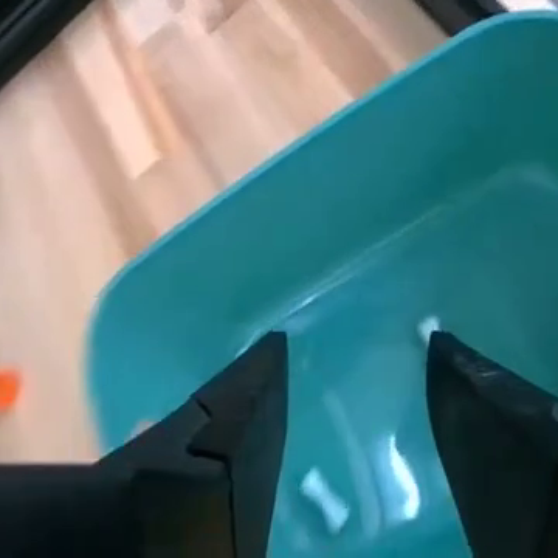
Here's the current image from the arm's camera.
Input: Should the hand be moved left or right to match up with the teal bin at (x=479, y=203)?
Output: Right
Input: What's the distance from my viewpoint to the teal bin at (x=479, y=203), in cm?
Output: About 21.7 cm
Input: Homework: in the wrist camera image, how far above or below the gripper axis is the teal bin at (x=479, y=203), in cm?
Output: Up 0.8 cm
